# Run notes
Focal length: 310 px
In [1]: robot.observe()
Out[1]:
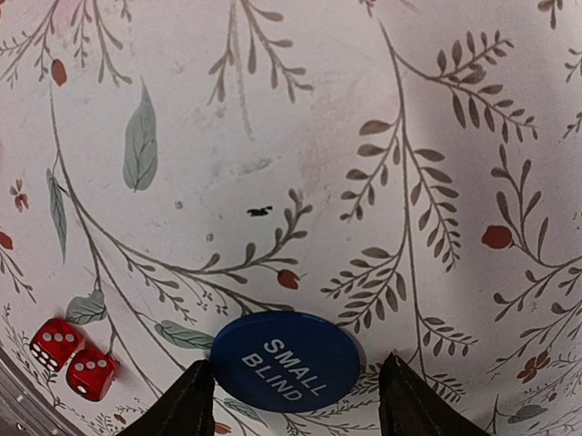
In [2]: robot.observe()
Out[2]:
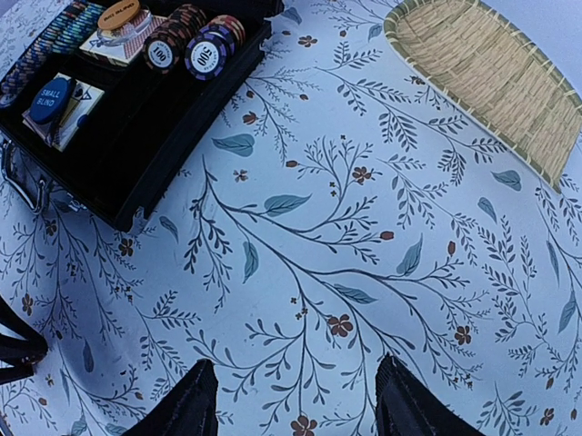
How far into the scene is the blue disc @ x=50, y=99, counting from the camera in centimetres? 21
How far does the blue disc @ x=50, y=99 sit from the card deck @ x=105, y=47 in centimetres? 8
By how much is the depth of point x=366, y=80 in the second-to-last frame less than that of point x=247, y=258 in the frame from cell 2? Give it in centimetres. 14
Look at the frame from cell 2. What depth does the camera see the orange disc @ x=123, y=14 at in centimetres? 23
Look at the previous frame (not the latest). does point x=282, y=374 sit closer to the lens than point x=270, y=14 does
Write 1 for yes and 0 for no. 0
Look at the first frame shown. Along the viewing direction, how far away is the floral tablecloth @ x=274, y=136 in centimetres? 7
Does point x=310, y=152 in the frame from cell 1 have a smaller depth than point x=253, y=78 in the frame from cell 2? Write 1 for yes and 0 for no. 1
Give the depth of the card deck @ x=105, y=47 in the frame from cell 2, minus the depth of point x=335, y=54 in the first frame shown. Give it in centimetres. 18
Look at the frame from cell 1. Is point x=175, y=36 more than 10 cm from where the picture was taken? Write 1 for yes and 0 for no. 0
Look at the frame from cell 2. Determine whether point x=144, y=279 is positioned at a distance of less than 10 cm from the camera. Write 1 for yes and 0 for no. 0
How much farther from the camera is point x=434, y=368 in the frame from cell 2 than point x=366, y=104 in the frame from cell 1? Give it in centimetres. 12
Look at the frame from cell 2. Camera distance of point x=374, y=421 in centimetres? 17
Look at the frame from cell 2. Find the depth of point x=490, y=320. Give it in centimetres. 19
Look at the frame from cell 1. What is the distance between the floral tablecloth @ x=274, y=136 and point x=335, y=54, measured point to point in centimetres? 2
